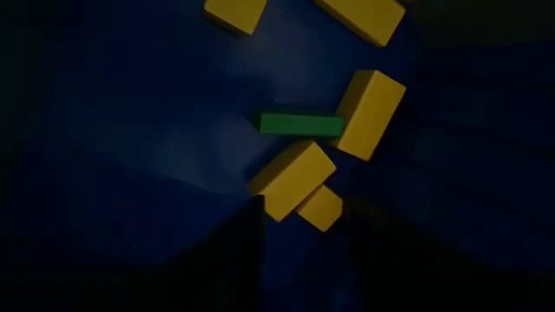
A grasp on the yellow rectangular toy block at (321, 208) requires a jaw opening of about 28 mm.
The distance between the lens and the green block at (278, 124) is 182 mm.
